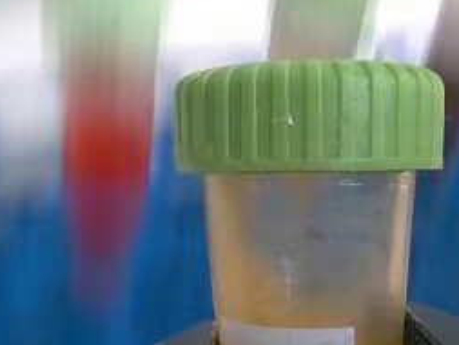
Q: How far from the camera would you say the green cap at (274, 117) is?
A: 7.7 centimeters
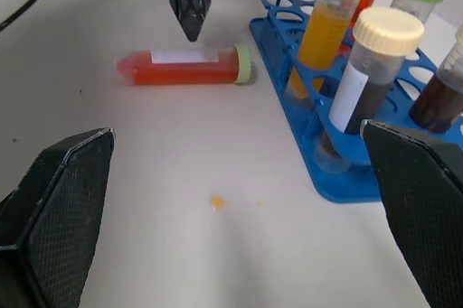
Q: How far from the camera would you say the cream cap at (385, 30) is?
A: 17.9 centimeters
